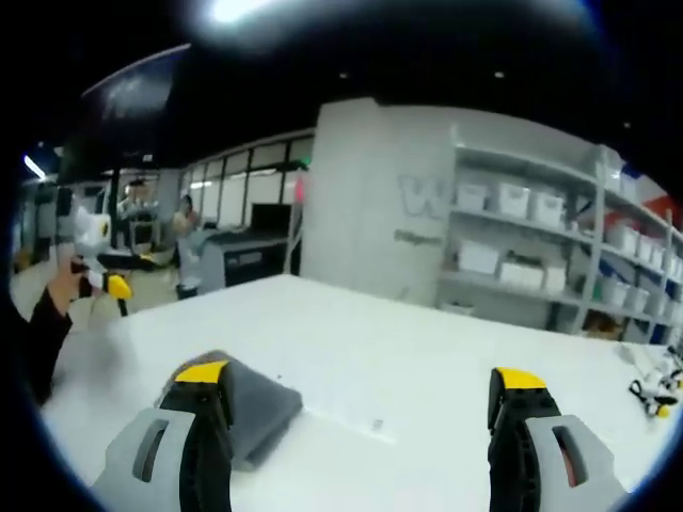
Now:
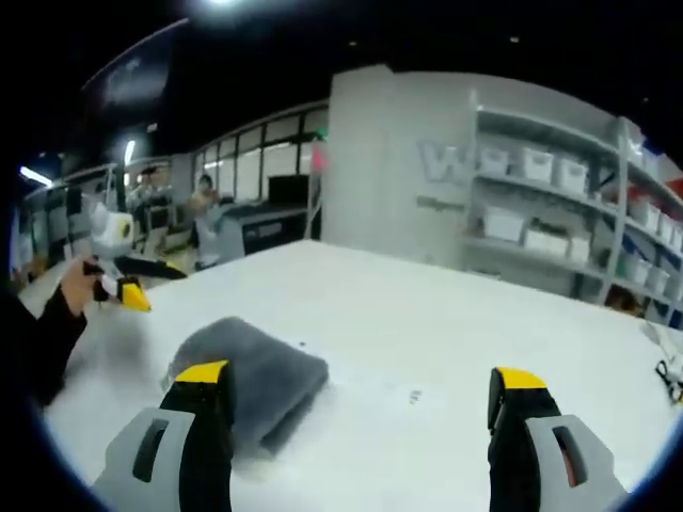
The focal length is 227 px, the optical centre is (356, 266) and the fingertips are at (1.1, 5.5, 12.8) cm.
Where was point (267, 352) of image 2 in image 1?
[249, 380]
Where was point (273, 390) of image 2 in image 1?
[256, 412]
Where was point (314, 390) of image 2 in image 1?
[290, 417]
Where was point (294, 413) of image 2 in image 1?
[274, 434]
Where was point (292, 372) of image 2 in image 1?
[272, 399]
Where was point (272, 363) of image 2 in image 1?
[254, 389]
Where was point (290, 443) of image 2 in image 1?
[271, 460]
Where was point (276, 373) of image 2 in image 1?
[258, 398]
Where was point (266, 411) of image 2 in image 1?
[251, 430]
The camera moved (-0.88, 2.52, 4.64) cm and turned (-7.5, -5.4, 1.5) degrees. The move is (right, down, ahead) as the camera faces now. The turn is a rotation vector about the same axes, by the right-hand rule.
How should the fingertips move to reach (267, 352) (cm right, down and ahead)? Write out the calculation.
In image 1: (249, 380)
Lens distortion: too large to triangulate
Estimated depth ~ 25.9 cm
Right of the camera ~ -11.4 cm
Down from the camera ~ 11.0 cm
From the fingertips = (right, down, depth) - fingertips = (-11.4, 11.0, 25.9) - (1.1, 5.5, 12.8) = (-12.5, 5.5, 13.1) cm
If I closed now, would that point be between the fingertips? no
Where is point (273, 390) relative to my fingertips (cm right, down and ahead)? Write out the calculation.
In image 1: (256, 412)
Lens distortion: too large to triangulate
Estimated depth ~ 20.6 cm
Right of the camera ~ -8.9 cm
Down from the camera ~ 13.4 cm
From the fingertips = (right, down, depth) - fingertips = (-8.9, 13.4, 20.6) - (1.1, 5.5, 12.8) = (-10.0, 7.9, 7.8) cm
If I closed now, would that point be between the fingertips? no
